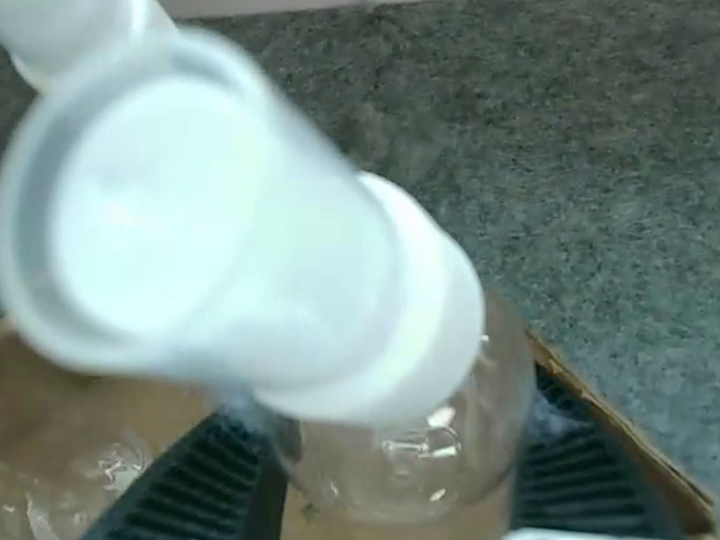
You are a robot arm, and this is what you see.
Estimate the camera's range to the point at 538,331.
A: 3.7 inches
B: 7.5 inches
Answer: B
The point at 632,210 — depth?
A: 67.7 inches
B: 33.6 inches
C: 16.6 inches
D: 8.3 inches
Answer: D
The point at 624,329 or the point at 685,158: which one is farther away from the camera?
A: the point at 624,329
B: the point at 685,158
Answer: B
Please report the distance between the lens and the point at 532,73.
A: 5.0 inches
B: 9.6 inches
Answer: B
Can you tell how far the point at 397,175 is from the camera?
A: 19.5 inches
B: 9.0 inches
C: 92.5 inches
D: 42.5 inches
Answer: B
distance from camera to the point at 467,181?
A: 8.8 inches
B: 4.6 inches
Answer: A
